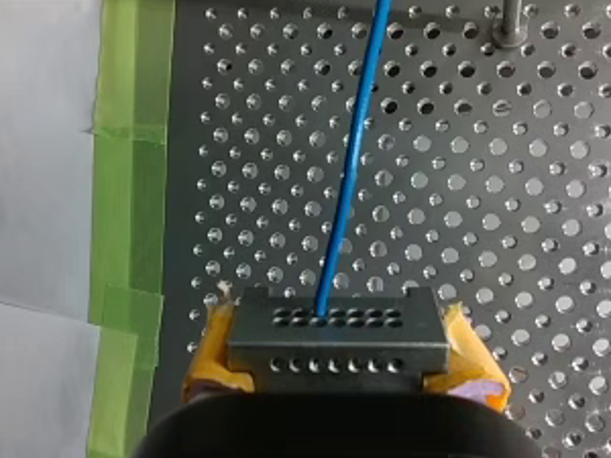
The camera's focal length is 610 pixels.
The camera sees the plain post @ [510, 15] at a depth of 30 cm.
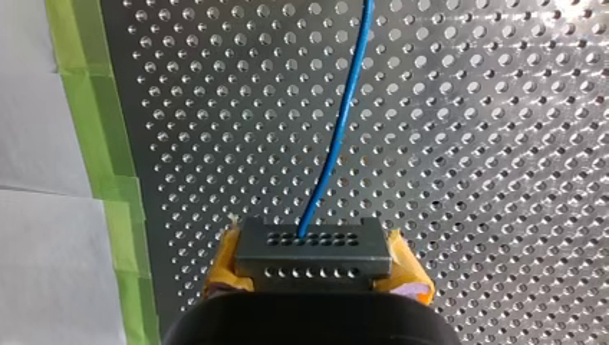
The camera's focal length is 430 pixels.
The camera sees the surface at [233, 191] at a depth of 40 cm.
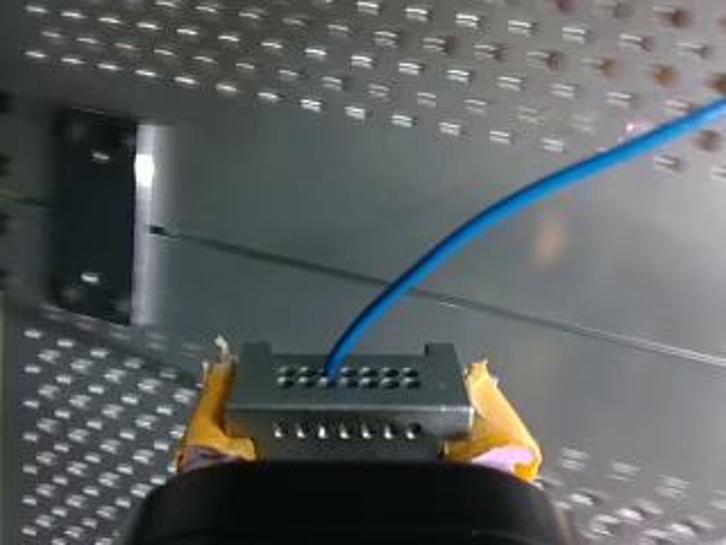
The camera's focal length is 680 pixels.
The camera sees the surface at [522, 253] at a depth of 28 cm.
